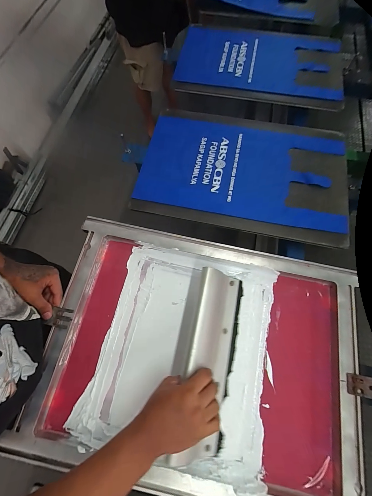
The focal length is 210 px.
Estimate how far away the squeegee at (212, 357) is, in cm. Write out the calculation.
Edges: (222, 273), (186, 466)
Physical size ≈ 39.4 cm
Apparent size = √((222 − 186)² + (466 − 273)²) = 196 px
Distance from the camera = focal length × physical size / apparent size = 210 × 39.4 / 196 = 42.2 cm
